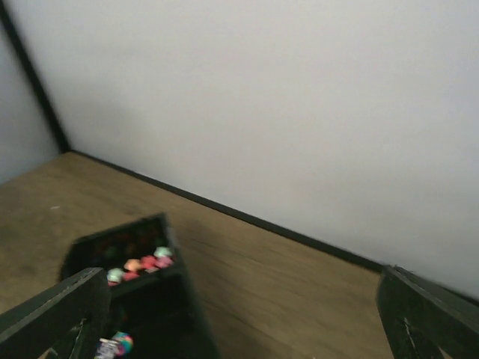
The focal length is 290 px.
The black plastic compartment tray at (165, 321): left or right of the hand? left
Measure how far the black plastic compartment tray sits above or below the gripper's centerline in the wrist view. down by 28.1 cm
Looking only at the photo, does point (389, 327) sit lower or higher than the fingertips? lower
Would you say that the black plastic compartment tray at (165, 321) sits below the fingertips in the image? yes
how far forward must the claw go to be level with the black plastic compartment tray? about 21.0 cm
